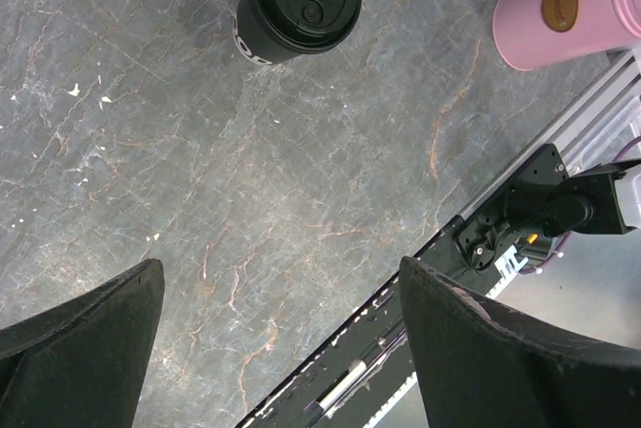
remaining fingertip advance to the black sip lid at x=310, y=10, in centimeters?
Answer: About 21.5 cm
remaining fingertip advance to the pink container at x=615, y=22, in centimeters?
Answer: About 30.7 cm
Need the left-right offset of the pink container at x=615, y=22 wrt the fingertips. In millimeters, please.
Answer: Right: 321 mm
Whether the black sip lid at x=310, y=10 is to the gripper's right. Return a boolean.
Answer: True
